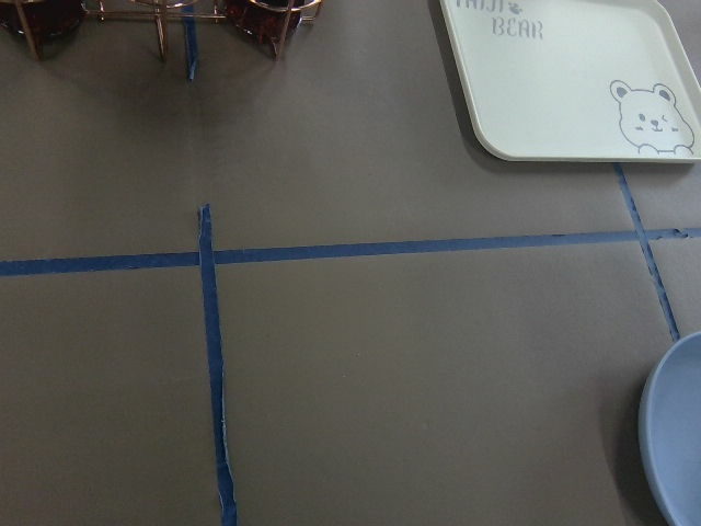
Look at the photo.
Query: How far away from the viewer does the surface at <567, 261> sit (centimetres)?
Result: 44.7 centimetres
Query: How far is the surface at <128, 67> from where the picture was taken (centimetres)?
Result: 38.4 centimetres
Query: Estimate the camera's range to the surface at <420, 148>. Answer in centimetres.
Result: 43.9 centimetres
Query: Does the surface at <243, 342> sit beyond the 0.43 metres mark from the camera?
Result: no
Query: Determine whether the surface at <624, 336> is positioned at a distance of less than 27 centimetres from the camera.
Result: no
